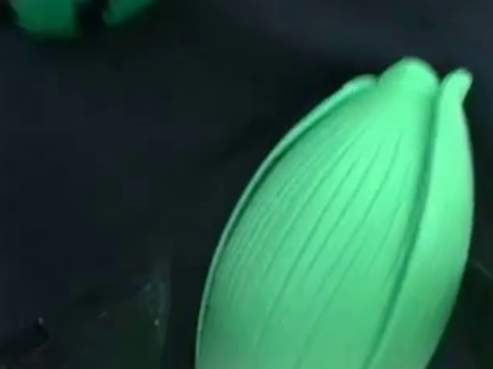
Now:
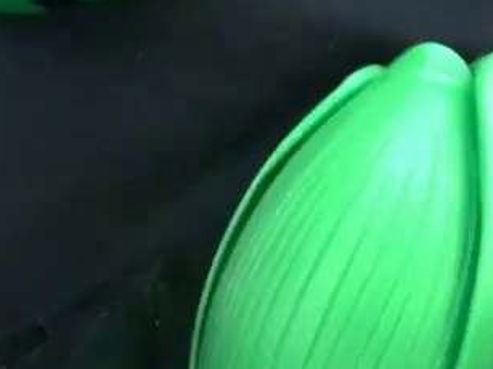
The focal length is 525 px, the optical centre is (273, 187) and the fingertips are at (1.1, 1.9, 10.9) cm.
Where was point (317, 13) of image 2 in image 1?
[293, 34]
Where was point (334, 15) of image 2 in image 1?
[308, 35]
